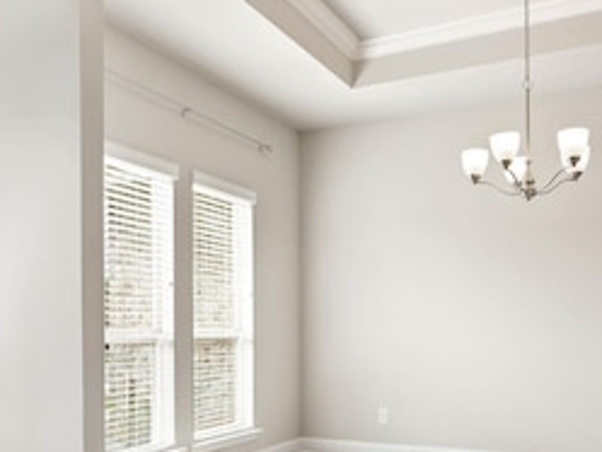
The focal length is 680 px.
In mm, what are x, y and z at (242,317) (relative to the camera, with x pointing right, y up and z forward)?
(-468, -742, 5289)

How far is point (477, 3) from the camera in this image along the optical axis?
458 centimetres

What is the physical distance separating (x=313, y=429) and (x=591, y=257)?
8.52ft

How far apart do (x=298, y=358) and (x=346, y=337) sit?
48cm

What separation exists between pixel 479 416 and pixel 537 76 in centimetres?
251

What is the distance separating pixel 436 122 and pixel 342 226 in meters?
1.12

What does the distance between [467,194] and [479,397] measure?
5.24 ft

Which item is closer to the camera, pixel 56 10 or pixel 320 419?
pixel 56 10

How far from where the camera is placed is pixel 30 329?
2.54 metres

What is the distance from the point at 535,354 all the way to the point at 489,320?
0.42 meters

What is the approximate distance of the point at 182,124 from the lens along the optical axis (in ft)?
15.2

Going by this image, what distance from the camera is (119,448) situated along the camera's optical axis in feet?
12.8

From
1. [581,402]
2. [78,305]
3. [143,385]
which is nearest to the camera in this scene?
[78,305]

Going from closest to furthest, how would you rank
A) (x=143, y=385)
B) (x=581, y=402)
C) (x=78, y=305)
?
1. (x=78, y=305)
2. (x=143, y=385)
3. (x=581, y=402)

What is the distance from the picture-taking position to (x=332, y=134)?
6193 millimetres

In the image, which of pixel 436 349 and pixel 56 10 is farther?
pixel 436 349

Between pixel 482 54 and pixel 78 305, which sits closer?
pixel 78 305

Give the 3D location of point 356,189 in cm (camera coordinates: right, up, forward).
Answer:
(45, 27, 602)

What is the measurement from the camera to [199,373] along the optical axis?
15.5ft

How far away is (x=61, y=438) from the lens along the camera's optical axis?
241cm

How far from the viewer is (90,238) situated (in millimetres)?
2526

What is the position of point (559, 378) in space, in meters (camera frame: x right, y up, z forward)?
(1.90, -1.16, 5.15)

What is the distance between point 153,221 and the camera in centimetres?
437
